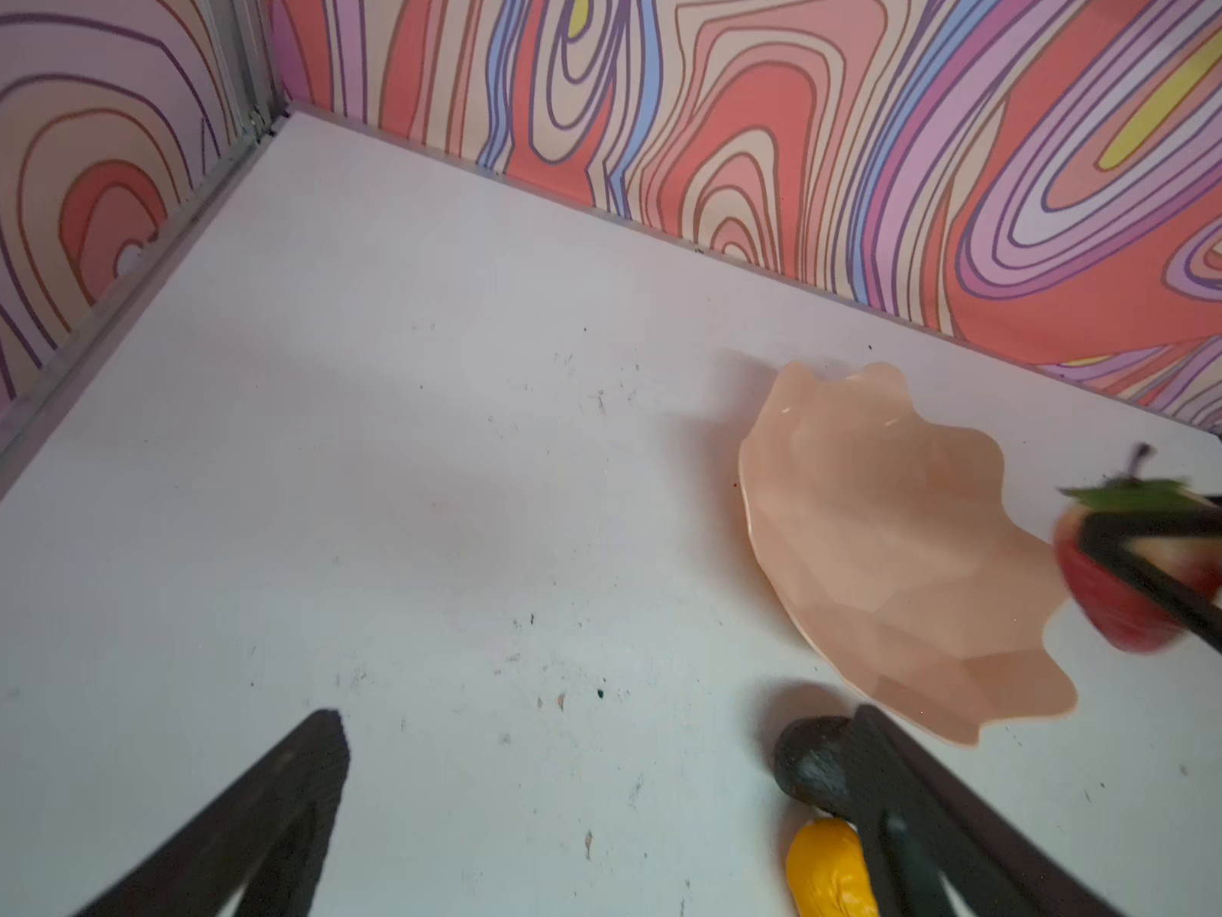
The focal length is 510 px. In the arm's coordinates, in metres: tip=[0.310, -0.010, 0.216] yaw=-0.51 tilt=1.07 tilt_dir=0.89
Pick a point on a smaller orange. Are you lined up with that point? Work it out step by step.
Smaller orange: at (824, 857)
Going straight down, the gripper lands at: (465, 789)
Offset right in the image ≈ 0.183 m
Offset up in the image ≈ -0.030 m
Image right, in the arm's axes = (cos(yaw), sin(yaw)) = (cos(-0.51), sin(-0.51)) = (0.873, -0.488)
Image up, in the arm's axes = (-sin(yaw), cos(yaw)) = (0.488, 0.873)
Move = offset right · image right + offset up · image up = 0.183 · (0.873, -0.488) + (-0.030) · (0.488, 0.873) = (0.145, -0.115) m
New position = tip + move = (0.310, -0.010) + (0.145, -0.115) = (0.455, -0.125) m
Distance to move = √(0.145² + (-0.115)²) = 0.185 m
Lined up (within 0.02 m)? 0.185 ≥ 0.02, so no
